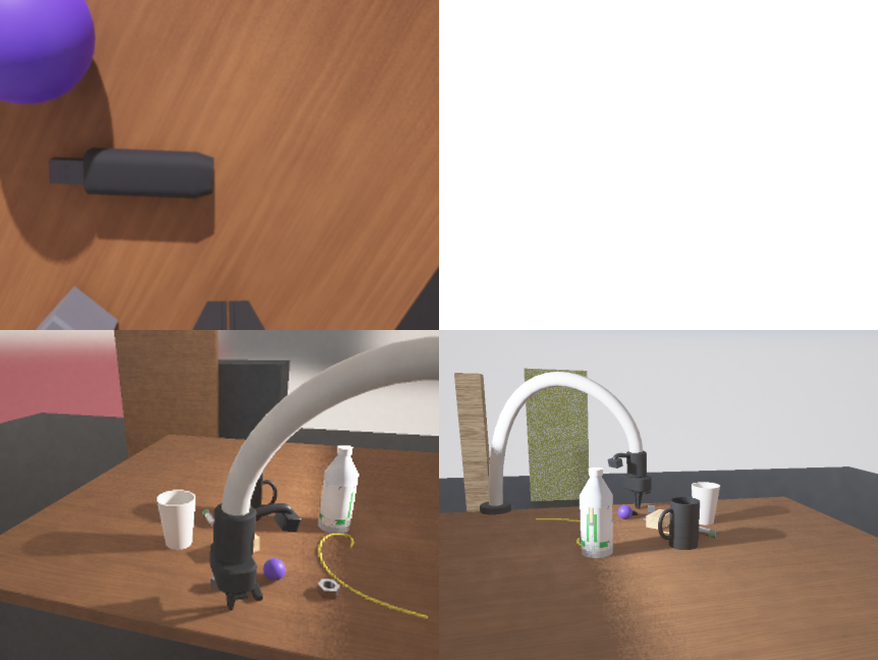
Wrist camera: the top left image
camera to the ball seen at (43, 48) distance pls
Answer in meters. Maybe 0.101 m.
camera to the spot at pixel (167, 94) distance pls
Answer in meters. Maybe 0.138 m.
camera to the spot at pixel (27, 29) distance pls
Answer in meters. Maybe 0.098 m.
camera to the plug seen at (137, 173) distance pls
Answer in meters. Maybe 0.131 m.
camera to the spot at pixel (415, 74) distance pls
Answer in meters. Maybe 0.135 m.
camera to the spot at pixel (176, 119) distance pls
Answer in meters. Maybe 0.140 m.
